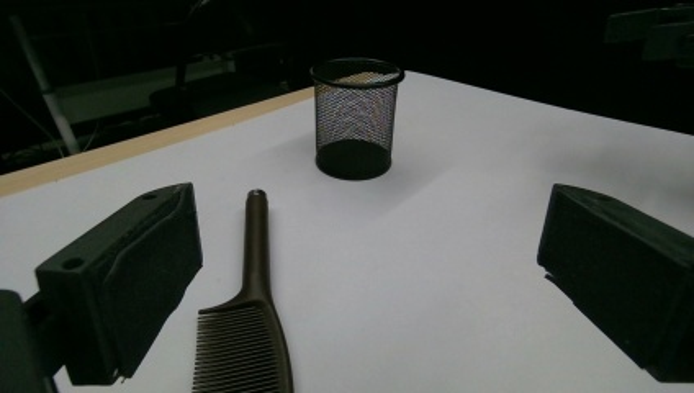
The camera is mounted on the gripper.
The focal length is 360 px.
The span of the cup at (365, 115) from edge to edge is 7.4 cm.
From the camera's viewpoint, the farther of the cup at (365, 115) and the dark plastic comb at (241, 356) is the cup.
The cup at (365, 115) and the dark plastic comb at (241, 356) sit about 22.0 cm from each other.
